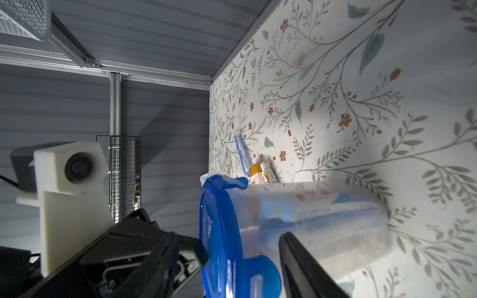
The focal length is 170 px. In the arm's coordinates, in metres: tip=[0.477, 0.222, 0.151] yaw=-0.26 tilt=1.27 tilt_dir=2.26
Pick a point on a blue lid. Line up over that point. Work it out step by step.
Blue lid: pixel (227, 271)
Where the gripper would land: (372, 220)
Gap right in the image ≈ 0.008 m (measured in the arm's xy plane; from this camera angle, the point appears left of the landing spot)
Gap up in the image ≈ -0.010 m
Image right, in the arm's axes = (cos(yaw), sin(yaw)) = (cos(-0.26), sin(-0.26)) = (0.966, -0.257)
Image up, in the arm's axes = (-sin(yaw), cos(yaw)) = (0.257, 0.966)
Move = gap right · image right + gap up · image up = 0.008 · (0.966, -0.257) + (-0.010) · (0.257, 0.966) = (0.005, -0.012) m
New position = tip + move = (0.477, 0.222) + (0.005, -0.012) = (0.482, 0.210) m
Distance to move = √(0.005² + (-0.012)²) = 0.013 m
Lined up already (within 0.02 m)? 0.013 < 0.02, so yes
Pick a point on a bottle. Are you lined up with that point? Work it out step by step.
Bottle: pixel (267, 173)
Where the gripper would land: (372, 220)
Gap right in the image ≈ -0.156 m
Gap up in the image ≈ 0.032 m
Image right, in the arm's axes = (cos(yaw), sin(yaw)) = (cos(-0.26), sin(-0.26)) = (0.966, -0.257)
Image up, in the arm's axes = (-sin(yaw), cos(yaw)) = (0.257, 0.966)
Move = gap right · image right + gap up · image up = -0.156 · (0.966, -0.257) + 0.032 · (0.257, 0.966) = (-0.142, 0.071) m
New position = tip + move = (0.477, 0.222) + (-0.142, 0.071) = (0.335, 0.293) m
Distance to move = √((-0.142)² + 0.071²) = 0.159 m
Lined up (within 0.02 m)? 0.159 ≥ 0.02, so no
